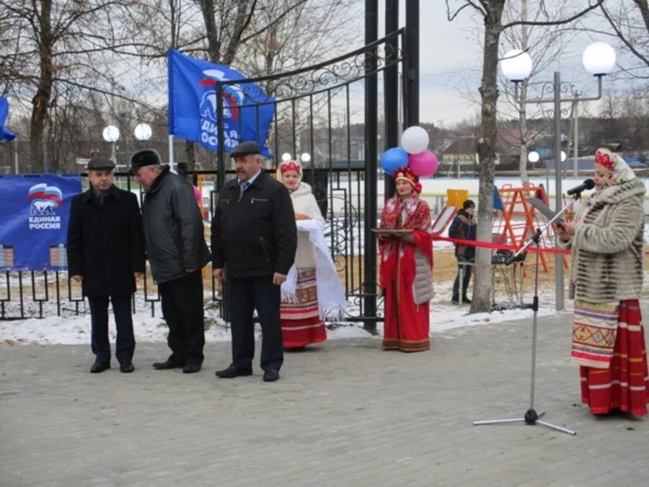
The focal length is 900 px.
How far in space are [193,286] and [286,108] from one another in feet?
44.6

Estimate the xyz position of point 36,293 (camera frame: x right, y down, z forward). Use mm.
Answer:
(-4791, 828, 14945)

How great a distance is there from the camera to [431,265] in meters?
8.55

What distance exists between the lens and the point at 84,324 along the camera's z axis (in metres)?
9.80

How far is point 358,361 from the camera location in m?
8.16

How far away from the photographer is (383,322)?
9.57 meters

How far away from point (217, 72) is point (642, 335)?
6.11 m

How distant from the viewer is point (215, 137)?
10258mm

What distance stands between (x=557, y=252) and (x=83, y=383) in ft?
16.7

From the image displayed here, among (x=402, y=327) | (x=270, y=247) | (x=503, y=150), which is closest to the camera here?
(x=270, y=247)

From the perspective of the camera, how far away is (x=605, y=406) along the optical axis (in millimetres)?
5871

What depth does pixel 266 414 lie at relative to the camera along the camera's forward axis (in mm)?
6199

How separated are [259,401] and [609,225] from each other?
2.76 m

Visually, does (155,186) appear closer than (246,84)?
Yes

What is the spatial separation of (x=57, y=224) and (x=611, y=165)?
646 cm

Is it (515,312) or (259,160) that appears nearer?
(259,160)

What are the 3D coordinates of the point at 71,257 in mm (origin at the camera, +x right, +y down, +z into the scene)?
(-2158, 117, 7652)

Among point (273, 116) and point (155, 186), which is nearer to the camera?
point (155, 186)

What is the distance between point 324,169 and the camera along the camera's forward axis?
946 cm

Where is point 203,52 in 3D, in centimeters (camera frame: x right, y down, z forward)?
(-211, -335, 1573)

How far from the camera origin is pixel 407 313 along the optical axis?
8.49m

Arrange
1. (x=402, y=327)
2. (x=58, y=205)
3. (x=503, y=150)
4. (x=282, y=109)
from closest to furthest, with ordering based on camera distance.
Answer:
(x=402, y=327), (x=58, y=205), (x=282, y=109), (x=503, y=150)

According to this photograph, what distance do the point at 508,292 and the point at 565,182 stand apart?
27612mm
